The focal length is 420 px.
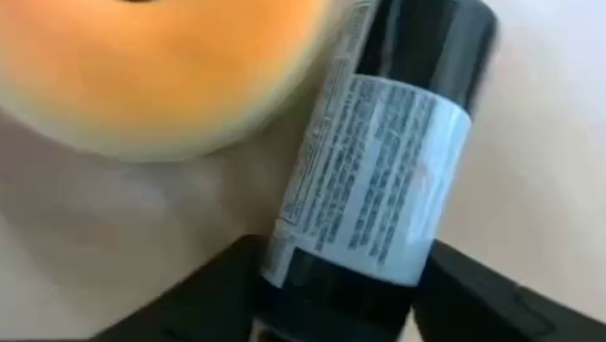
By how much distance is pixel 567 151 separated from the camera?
0.420ft

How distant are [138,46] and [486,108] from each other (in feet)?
0.317

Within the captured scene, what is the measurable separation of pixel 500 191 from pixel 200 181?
0.088m

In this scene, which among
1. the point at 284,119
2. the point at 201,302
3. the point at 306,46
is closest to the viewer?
the point at 201,302

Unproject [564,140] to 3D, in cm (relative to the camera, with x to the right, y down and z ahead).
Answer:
(8.1, -0.9, 12.8)

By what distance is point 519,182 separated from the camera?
12.5cm

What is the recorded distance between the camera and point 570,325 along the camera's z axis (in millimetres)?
60

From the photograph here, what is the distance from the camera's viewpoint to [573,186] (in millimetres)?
128

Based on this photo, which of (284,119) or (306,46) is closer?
(306,46)

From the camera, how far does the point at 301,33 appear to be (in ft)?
0.293

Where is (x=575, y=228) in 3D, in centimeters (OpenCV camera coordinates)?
(8.5, 1.8, 12.8)

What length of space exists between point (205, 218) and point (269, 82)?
0.043 metres

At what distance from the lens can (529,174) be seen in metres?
0.126

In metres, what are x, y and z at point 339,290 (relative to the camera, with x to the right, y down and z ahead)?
(0.007, 0.023, 0.080)

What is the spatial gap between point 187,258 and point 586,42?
0.135 meters

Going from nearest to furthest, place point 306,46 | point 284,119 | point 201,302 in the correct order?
1. point 201,302
2. point 306,46
3. point 284,119

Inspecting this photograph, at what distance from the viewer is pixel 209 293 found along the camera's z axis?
0.238 ft

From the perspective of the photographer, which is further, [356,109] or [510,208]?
[510,208]

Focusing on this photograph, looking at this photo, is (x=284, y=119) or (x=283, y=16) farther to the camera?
(x=284, y=119)

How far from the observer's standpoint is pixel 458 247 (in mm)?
123

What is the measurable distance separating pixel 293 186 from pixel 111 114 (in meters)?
0.039

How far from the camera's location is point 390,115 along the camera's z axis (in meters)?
0.081

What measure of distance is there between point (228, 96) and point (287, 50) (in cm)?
1.6
